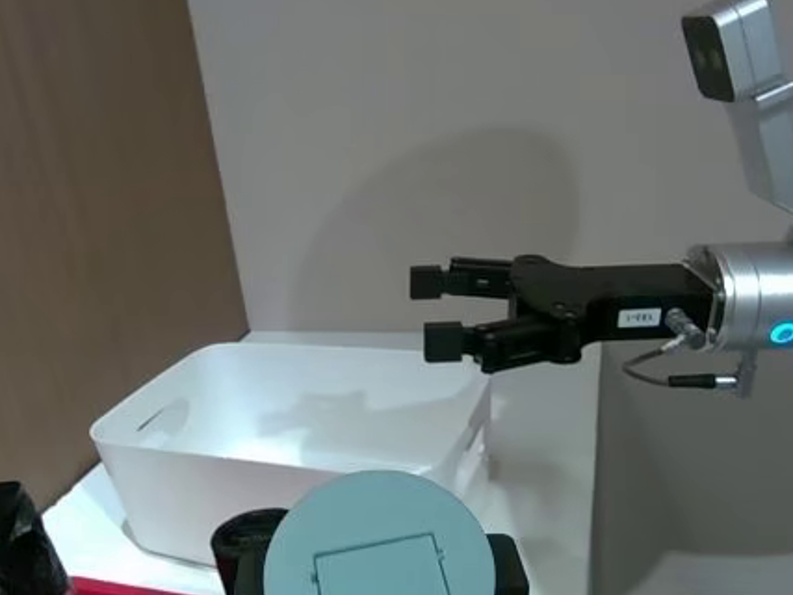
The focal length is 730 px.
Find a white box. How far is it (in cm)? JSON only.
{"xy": [244, 424], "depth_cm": 74.3}
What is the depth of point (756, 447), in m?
0.951
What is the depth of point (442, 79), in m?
0.857
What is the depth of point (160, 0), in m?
0.863
